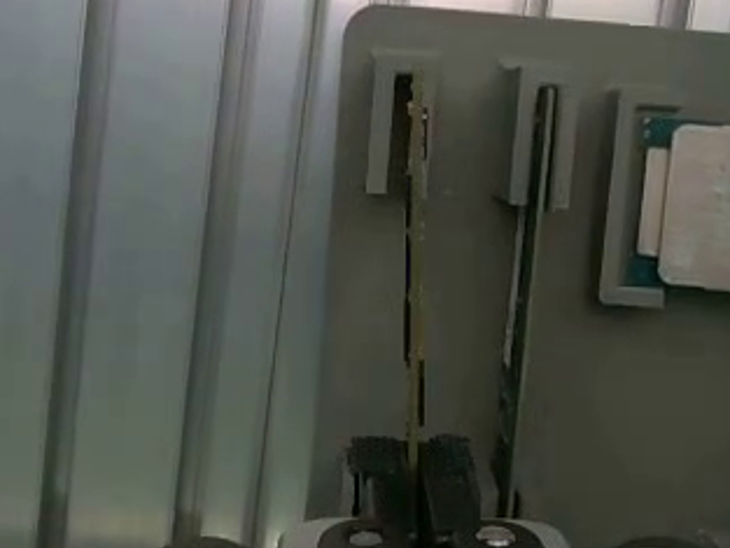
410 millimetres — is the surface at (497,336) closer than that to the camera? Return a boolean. True
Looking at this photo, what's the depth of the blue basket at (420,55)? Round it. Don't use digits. No blue basket in view.
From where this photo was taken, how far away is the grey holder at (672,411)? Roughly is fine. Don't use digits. Two hundred sixty-one millimetres.
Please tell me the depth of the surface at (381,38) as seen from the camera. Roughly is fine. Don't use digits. Two hundred forty-five millimetres.
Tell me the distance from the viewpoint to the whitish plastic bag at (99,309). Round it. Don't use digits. Not in the image.
